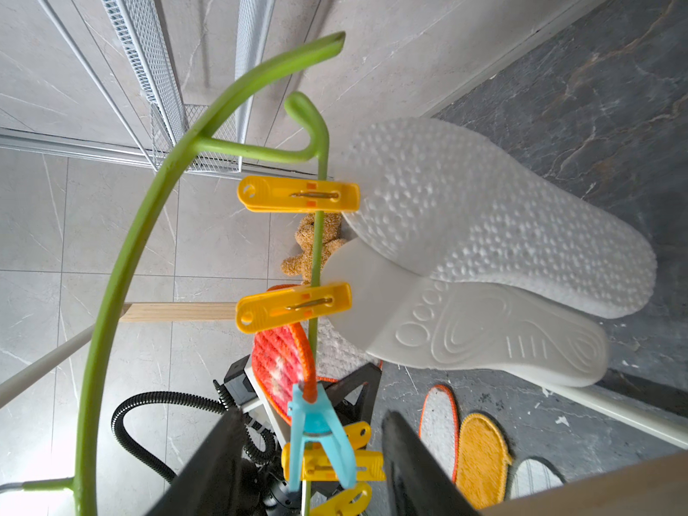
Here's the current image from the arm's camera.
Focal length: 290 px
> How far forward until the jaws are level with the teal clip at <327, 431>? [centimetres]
2.2
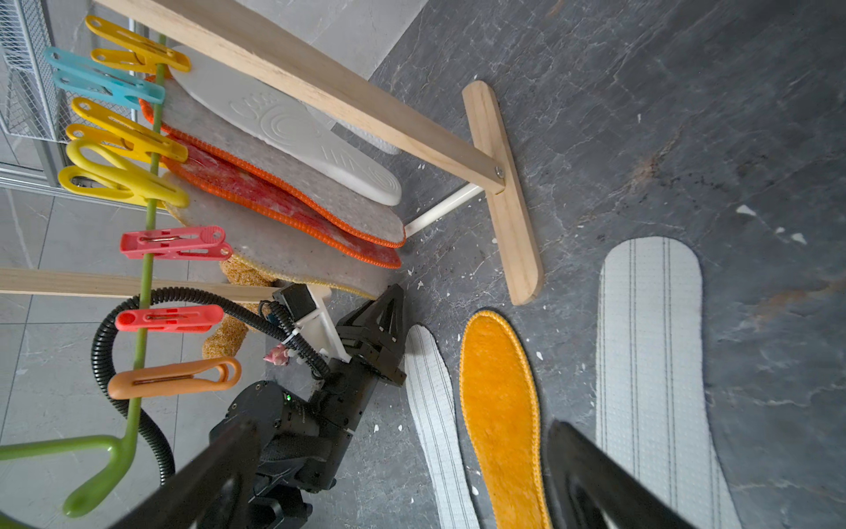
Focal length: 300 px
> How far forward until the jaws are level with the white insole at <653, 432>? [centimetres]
6.5
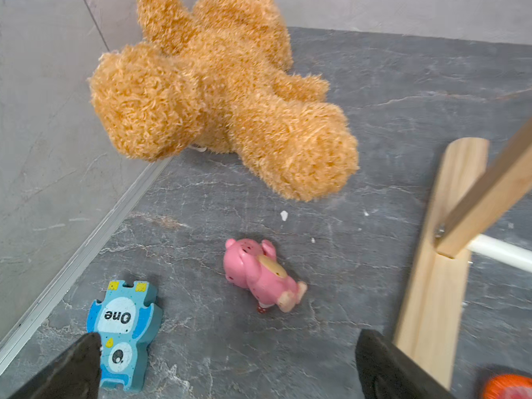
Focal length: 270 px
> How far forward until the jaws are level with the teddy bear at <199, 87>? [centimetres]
15.0
